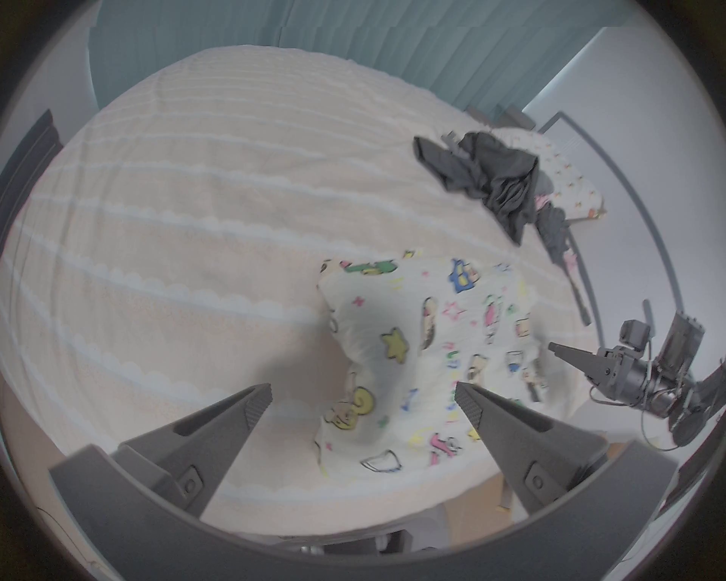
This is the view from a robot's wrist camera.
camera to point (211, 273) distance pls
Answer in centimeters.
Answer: Around 14.6 centimeters
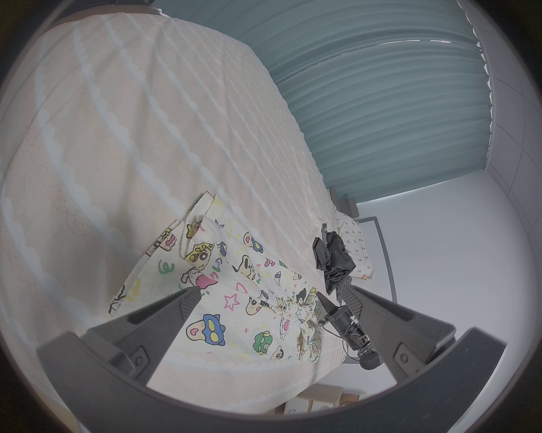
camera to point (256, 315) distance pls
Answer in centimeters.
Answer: Around 20.7 centimeters
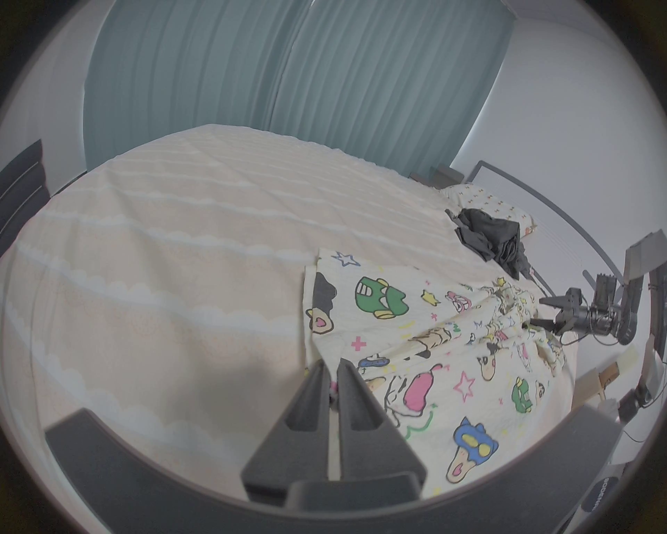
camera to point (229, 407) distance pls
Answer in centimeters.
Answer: Around 7.2 centimeters
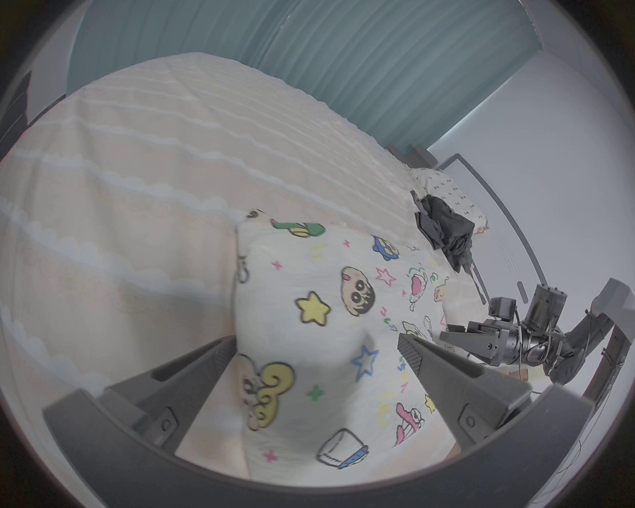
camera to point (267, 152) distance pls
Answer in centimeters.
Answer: Around 22.6 centimeters
